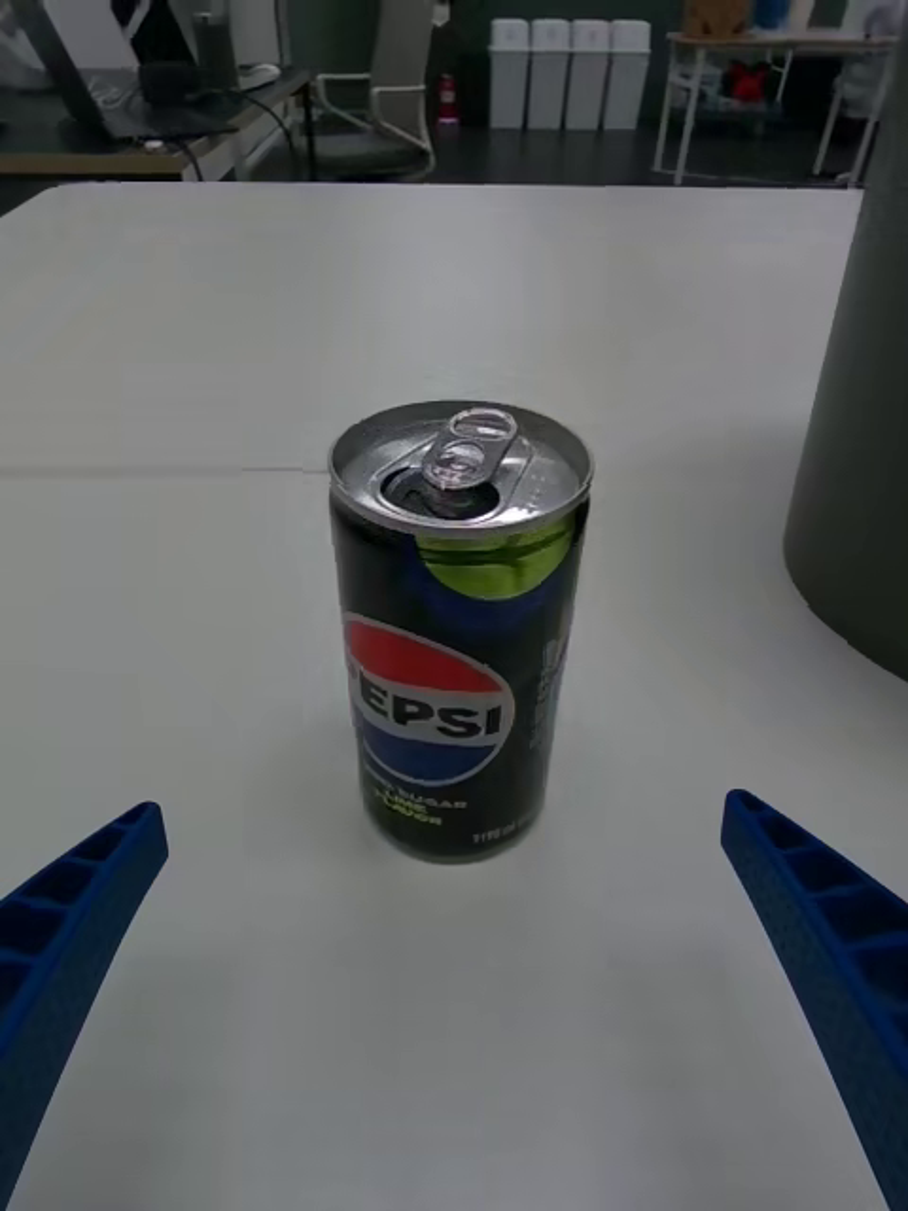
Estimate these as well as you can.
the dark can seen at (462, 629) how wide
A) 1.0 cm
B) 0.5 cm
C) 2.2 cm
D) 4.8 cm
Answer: D
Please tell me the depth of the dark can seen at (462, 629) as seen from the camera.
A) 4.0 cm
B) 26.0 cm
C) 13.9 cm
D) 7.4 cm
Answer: C
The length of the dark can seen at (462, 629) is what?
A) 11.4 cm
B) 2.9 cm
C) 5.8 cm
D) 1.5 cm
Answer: A
